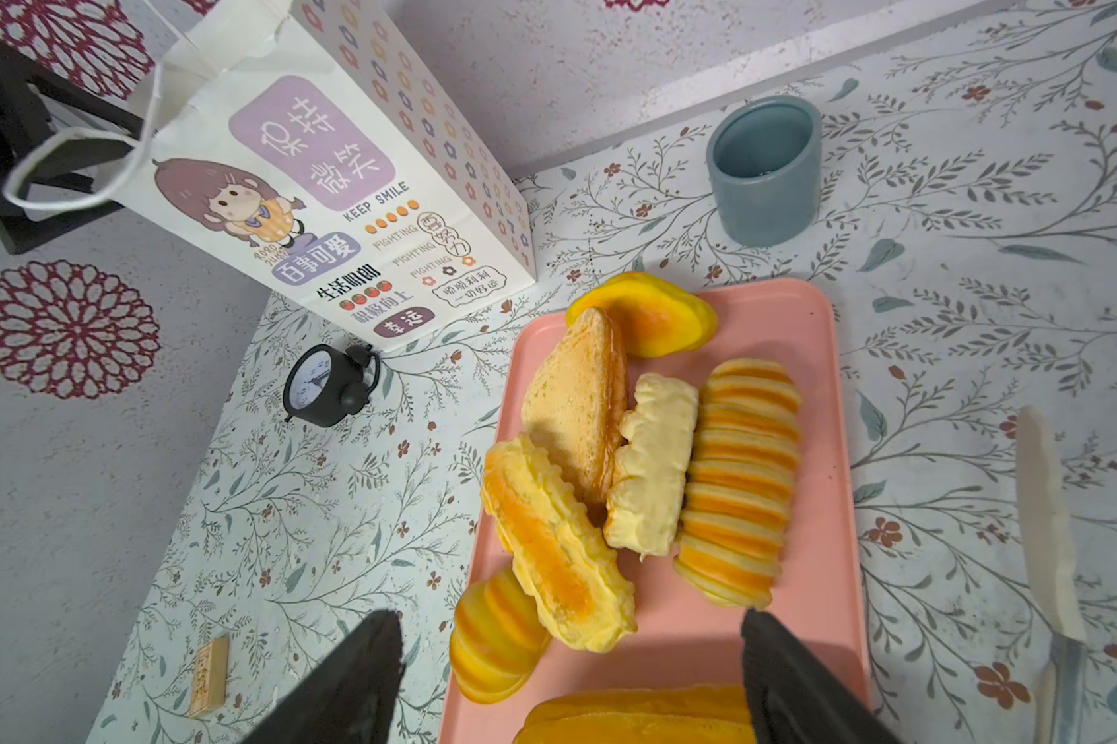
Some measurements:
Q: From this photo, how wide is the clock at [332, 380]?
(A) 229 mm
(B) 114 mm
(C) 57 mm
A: (B) 114 mm
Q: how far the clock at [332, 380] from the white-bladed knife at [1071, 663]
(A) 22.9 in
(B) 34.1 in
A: (A) 22.9 in
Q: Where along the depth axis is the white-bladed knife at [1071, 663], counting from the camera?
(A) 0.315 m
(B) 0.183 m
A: (B) 0.183 m
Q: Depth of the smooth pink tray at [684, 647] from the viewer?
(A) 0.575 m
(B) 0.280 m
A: (B) 0.280 m
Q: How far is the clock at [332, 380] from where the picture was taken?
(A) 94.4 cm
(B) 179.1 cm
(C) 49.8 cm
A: (C) 49.8 cm
